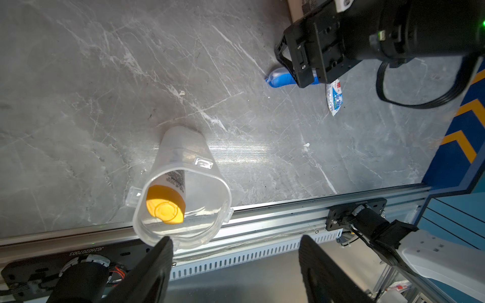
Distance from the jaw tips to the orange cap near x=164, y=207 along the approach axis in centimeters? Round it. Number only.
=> 5
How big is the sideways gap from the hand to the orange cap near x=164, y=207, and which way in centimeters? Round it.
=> 7 to the left
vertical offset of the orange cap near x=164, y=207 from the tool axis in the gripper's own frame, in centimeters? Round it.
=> 3 down
